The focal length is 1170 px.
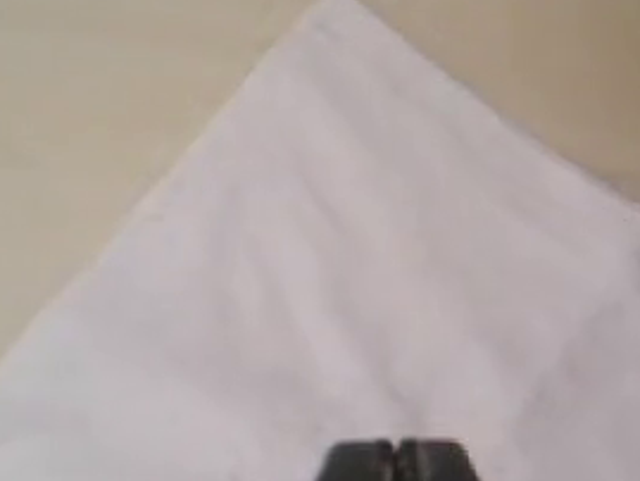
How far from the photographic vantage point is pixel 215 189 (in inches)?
13.74

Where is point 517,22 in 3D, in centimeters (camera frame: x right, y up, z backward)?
(7.0, 7.7, -40.8)

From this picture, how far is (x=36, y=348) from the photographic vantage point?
31.5cm

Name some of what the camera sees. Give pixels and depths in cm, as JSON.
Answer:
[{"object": "sleeve", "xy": [417, 270], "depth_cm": 35.3}]

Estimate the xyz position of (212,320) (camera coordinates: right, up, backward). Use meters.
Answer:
(-0.030, -0.022, -0.330)

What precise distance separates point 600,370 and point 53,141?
0.18m

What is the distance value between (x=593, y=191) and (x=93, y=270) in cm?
16.4

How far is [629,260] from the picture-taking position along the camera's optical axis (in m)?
0.37

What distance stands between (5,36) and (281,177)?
3.61 inches

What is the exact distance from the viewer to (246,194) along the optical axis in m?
0.35

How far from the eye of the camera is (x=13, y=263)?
12.74 inches

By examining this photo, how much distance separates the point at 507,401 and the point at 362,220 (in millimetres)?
69

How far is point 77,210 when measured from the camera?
33.5 cm

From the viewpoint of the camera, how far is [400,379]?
13.21 inches

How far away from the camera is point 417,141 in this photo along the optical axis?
374 millimetres
